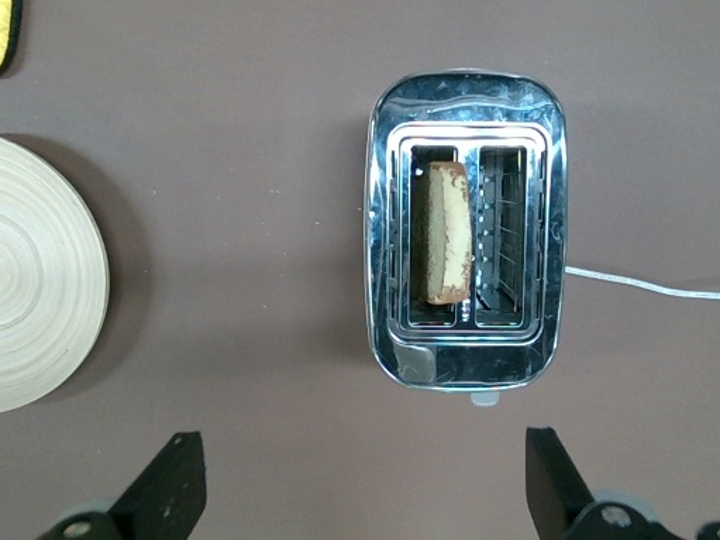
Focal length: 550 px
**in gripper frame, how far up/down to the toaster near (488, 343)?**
Down by 4.9 centimetres.

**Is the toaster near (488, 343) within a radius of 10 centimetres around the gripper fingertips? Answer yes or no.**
No.

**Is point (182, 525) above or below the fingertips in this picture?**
Below.

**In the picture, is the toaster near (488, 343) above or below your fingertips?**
Above.

